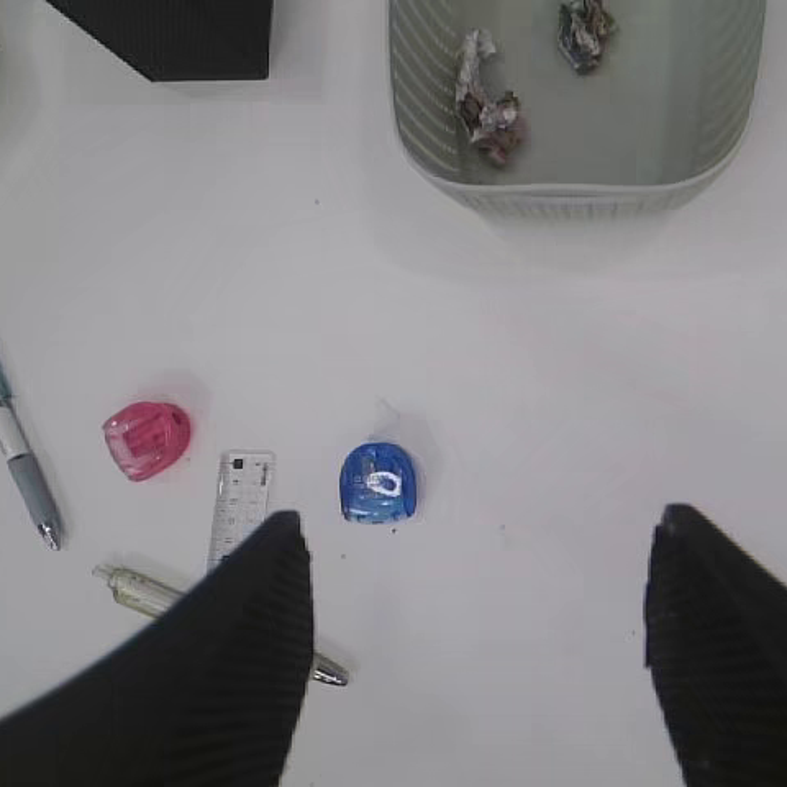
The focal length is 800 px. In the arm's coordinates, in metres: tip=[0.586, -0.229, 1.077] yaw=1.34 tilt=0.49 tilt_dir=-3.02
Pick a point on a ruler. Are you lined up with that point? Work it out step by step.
Ruler: at (246, 471)
Spot straight below the gripper: (566, 426)
Error right in the image ≈ -0.170 m
Error up in the image ≈ -0.025 m
Image right, in the arm's axes = (cos(yaw), sin(yaw)) = (cos(1.34), sin(1.34)) = (0.229, 0.973)
Image up, in the arm's axes = (-sin(yaw), cos(yaw)) = (-0.973, 0.229)
Move = error right · image right + error up · image up = -0.170 · (0.229, 0.973) + (-0.025) · (-0.973, 0.229) = (-0.015, -0.171) m
Goal = tip + move = (0.586, -0.229) + (-0.015, -0.171) = (0.571, -0.400) m
Distance to move = √((-0.015)² + (-0.171)²) = 0.172 m
Lined up (within 0.02 m)? 0.172 ≥ 0.02, so no
